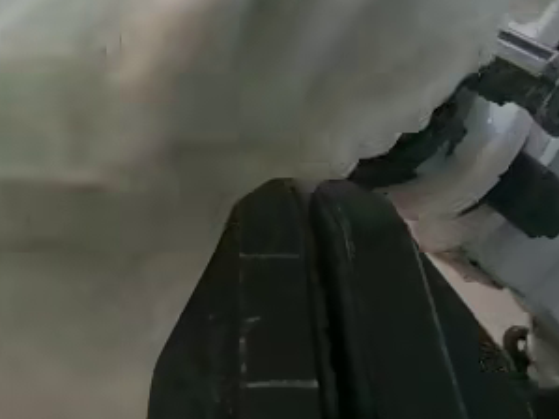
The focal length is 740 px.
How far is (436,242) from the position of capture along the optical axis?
0.233m

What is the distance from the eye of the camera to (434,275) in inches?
2.85

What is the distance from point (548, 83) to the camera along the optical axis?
162mm

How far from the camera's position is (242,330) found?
0.211ft

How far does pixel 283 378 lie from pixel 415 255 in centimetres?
2.1

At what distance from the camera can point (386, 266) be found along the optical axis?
7.0cm

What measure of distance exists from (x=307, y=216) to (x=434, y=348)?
0.069ft

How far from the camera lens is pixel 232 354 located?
6.3 cm

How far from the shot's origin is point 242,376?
61mm

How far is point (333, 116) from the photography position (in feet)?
0.316

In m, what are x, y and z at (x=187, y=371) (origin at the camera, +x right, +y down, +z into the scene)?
(-0.008, 0.014, 0.063)

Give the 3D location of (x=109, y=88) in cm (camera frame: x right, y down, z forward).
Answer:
(-1.8, -1.3, 7.8)

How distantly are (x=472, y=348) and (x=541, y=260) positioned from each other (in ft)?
0.643

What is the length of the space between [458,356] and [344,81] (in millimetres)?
42

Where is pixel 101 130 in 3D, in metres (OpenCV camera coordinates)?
(-0.020, -0.009, 0.083)

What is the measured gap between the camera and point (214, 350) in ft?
0.210
